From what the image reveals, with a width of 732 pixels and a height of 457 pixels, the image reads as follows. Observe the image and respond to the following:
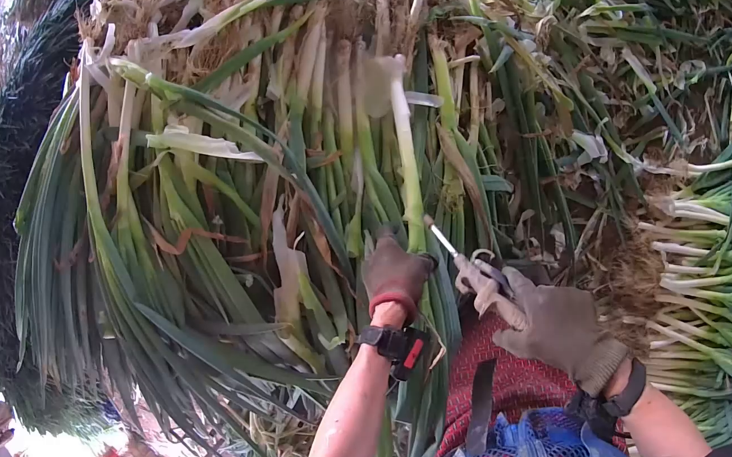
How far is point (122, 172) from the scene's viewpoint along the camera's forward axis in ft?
1.549

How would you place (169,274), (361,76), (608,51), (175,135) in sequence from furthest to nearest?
(608,51)
(361,76)
(169,274)
(175,135)

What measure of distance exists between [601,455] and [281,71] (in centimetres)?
67.9

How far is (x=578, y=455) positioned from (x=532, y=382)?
27.3 cm

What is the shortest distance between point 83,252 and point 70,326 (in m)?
0.177

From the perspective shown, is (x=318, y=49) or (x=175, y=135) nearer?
(x=175, y=135)

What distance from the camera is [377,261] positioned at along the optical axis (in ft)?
1.491

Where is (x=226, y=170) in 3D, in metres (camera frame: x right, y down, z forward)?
(-0.237, -0.106, 0.556)

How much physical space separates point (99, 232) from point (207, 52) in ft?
1.152

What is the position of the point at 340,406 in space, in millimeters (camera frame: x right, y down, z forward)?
(-26, 188, 332)

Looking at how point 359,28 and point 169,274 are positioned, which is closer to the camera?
point 169,274

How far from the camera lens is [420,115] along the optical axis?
611 millimetres

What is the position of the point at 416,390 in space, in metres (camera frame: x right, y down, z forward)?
(0.076, 0.236, 0.468)

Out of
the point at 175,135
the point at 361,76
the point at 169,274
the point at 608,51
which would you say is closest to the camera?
the point at 175,135

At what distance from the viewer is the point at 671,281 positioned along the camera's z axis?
31.42 inches

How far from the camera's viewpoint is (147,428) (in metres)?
1.870

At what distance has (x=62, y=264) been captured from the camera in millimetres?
488

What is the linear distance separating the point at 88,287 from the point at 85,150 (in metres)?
0.297

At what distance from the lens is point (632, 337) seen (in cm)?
86.7

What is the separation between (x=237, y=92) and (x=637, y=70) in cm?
116.0

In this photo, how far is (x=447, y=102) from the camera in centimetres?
58.2

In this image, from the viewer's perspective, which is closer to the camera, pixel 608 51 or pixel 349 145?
pixel 349 145

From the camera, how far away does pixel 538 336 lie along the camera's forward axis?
31.2 centimetres
